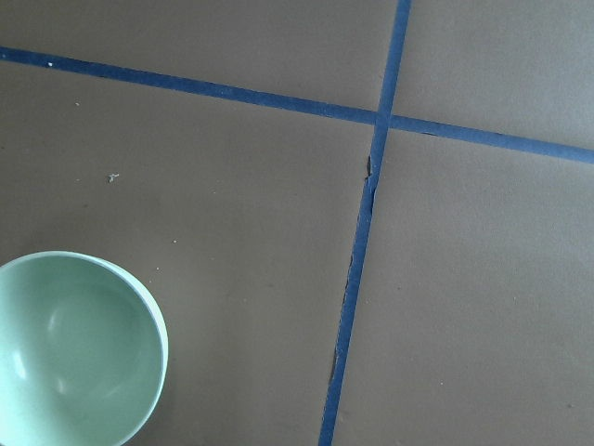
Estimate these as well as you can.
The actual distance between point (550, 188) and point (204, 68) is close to 27.8 cm.
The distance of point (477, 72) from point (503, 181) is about 8.5 cm.
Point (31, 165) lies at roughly 32.2 cm from the camera.
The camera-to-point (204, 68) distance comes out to 32.1 cm.
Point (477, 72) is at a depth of 32.4 cm.
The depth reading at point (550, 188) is 32.8 cm.
